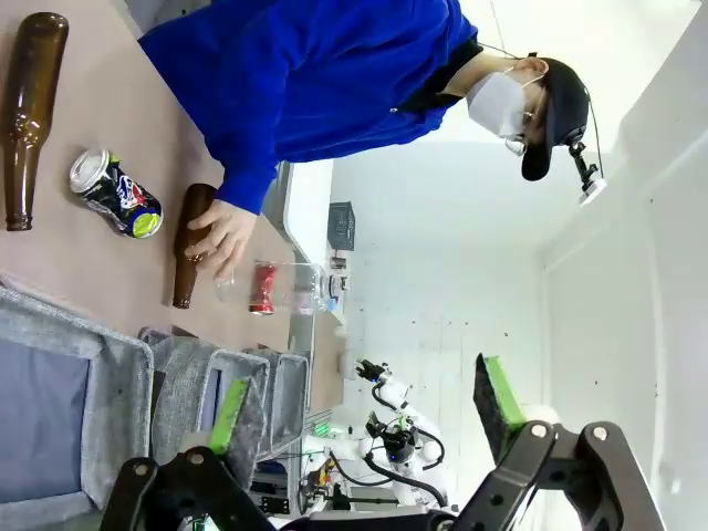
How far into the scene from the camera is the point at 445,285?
367.6 cm

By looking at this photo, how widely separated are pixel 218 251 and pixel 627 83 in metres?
2.314

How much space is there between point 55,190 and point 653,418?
8.278 ft

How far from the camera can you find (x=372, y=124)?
66.2cm

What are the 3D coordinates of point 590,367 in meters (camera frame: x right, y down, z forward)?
(1.714, 0.699, 2.515)

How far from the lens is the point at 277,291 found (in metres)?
0.947

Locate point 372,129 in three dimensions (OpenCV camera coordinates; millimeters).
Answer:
(31, -250, 678)

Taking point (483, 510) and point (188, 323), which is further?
point (188, 323)

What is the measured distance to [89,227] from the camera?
381 millimetres

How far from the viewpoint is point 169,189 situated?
54.8cm

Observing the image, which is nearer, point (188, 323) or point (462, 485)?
point (188, 323)

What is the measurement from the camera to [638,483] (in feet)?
0.217

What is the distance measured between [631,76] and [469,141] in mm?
1088

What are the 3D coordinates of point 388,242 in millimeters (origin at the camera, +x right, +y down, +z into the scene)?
(330, -279, 3857)

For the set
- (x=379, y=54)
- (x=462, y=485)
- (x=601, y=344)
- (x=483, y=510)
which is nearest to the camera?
(x=483, y=510)

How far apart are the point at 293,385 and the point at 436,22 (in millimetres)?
932

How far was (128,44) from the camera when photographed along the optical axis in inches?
15.71

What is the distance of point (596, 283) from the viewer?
249.4 cm

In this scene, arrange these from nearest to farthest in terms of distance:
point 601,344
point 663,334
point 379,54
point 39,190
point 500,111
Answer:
point 39,190
point 379,54
point 500,111
point 663,334
point 601,344

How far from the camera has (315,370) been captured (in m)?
2.019

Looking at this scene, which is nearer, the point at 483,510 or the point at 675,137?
the point at 483,510

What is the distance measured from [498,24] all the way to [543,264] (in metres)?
2.485

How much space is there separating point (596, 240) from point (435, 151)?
4.367ft
